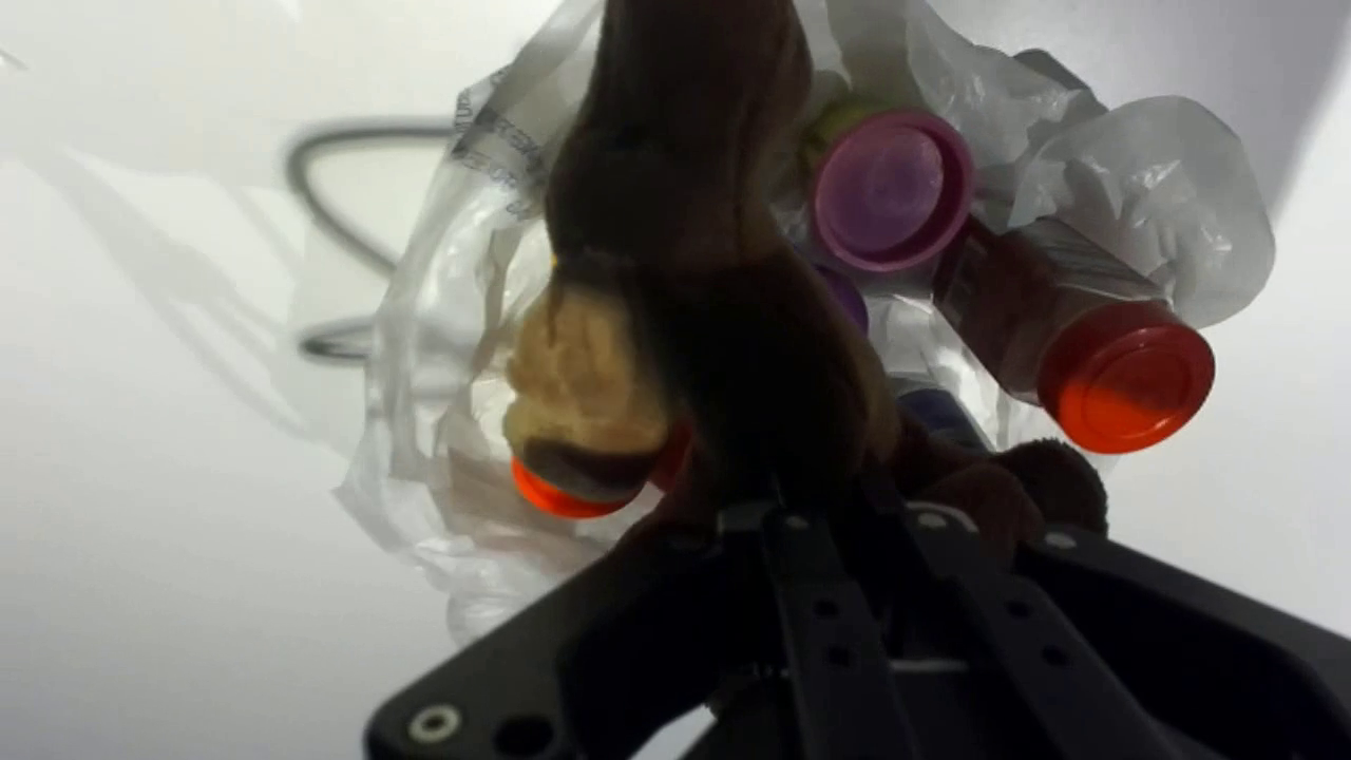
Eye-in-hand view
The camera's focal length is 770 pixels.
> Which direction, right or left, would a robot push the purple cup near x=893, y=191 to get it to the white plastic bag near x=1137, y=167?
right
> For grasp planning: is the width of the purple cup more than 1 inch?
yes
